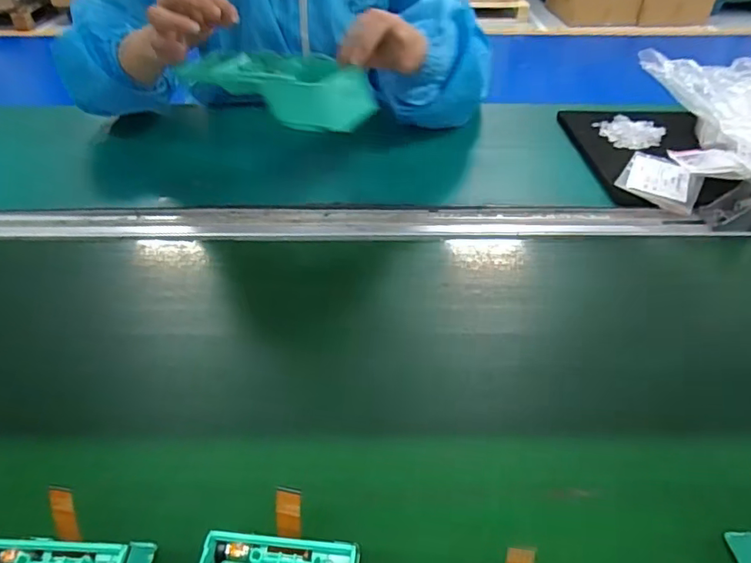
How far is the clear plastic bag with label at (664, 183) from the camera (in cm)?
58.4
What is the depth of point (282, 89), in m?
0.51
